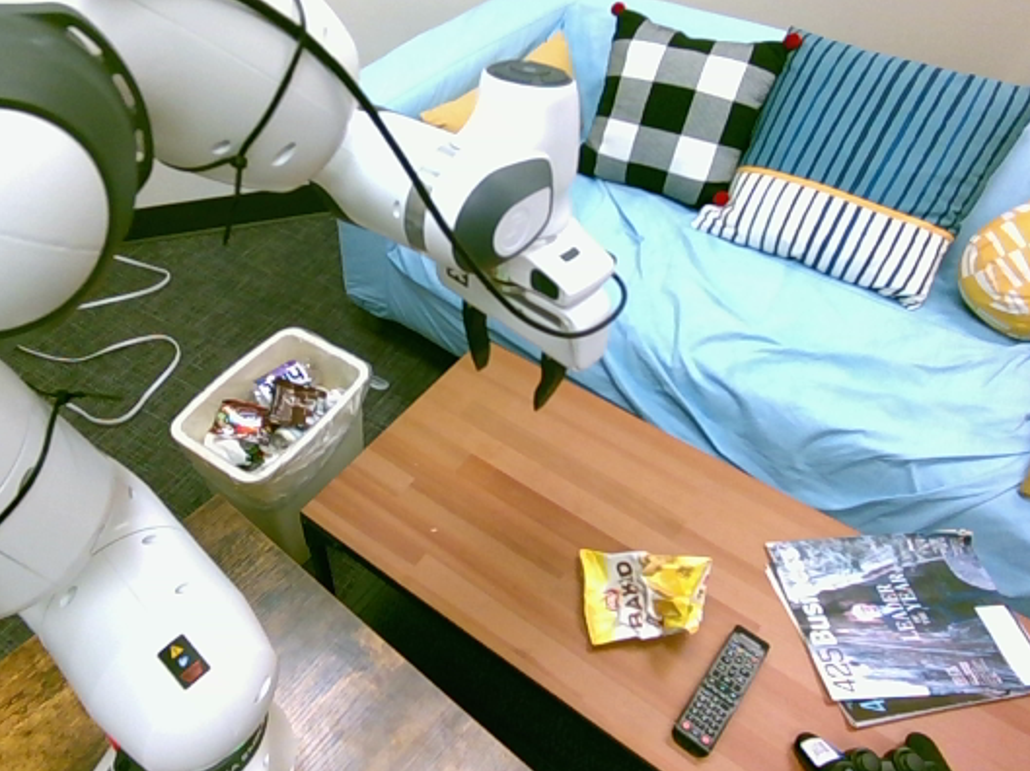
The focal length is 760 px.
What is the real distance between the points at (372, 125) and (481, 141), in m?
0.091
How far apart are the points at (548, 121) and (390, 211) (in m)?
0.138
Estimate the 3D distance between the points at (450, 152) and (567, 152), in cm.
10.6
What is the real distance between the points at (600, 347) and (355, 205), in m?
0.261
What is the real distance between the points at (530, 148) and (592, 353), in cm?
20.7
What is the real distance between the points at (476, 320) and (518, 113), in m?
0.280
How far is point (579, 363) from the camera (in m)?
0.704
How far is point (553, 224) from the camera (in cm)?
65.5
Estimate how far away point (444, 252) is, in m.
0.585
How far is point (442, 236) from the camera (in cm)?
57.2
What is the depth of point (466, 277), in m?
0.779
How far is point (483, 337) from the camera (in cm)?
82.4
